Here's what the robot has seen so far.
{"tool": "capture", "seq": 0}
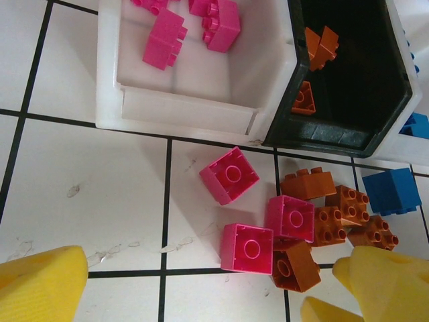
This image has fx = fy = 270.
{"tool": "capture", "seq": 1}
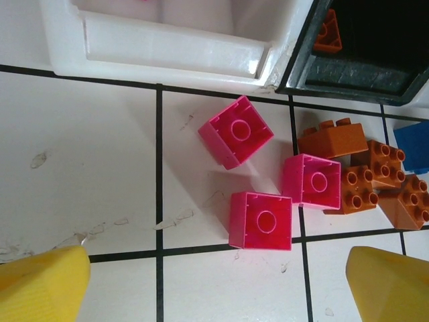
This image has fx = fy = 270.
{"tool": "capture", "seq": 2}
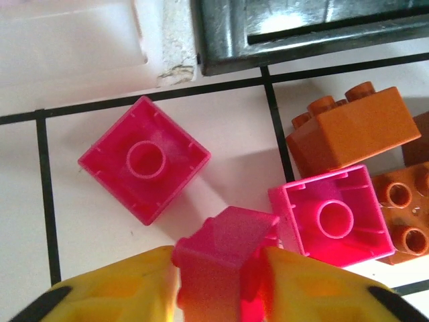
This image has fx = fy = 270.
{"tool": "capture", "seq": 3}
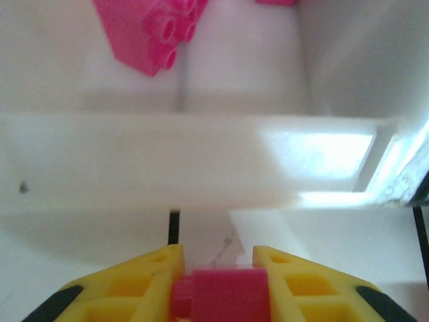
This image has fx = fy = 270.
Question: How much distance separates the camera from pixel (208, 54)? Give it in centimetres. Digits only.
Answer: 12.0

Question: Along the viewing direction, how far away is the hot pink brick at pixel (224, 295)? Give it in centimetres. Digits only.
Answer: 6.2

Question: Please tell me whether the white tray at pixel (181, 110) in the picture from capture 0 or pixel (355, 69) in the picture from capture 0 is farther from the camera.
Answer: pixel (355, 69) in the picture from capture 0

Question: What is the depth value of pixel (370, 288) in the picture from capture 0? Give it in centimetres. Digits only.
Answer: 8.3

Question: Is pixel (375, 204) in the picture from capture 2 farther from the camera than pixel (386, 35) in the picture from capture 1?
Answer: no

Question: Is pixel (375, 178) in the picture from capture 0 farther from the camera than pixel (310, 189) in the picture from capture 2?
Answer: yes

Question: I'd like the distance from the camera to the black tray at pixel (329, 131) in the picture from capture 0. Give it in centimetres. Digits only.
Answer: 22.3

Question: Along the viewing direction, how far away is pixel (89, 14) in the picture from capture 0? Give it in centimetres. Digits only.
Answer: 21.4

